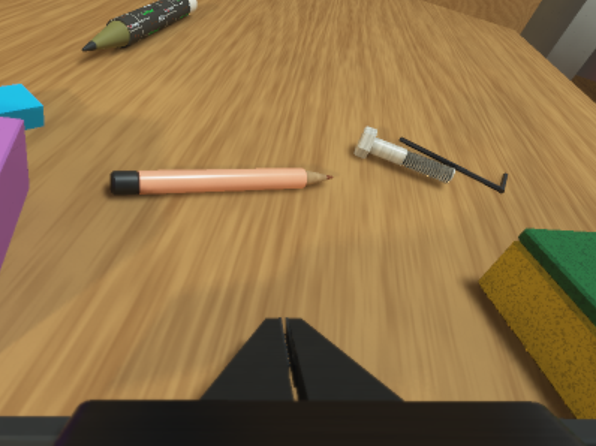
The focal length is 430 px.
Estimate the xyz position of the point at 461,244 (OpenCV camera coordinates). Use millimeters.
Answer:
(77, 10, 218)

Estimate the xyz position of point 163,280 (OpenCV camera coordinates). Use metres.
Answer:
(-0.046, 0.020, 0.143)

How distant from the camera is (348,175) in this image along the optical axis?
0.759ft

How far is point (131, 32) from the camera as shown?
251mm

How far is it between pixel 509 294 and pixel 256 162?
123 mm

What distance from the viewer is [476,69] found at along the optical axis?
1.559ft

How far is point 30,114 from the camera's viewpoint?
0.171m

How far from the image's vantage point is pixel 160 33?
0.297m

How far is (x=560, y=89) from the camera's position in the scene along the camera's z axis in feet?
1.684

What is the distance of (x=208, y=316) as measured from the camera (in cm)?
14.0

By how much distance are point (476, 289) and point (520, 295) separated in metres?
0.020

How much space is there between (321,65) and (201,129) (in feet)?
0.544

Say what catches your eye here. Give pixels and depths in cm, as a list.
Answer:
- pen (210, 180): 17.8 cm
- marker (143, 21): 26.4 cm
- bolt (402, 156): 24.5 cm
- hex key (458, 168): 27.4 cm

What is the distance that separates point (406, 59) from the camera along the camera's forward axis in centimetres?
43.0

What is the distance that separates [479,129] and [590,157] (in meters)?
0.097
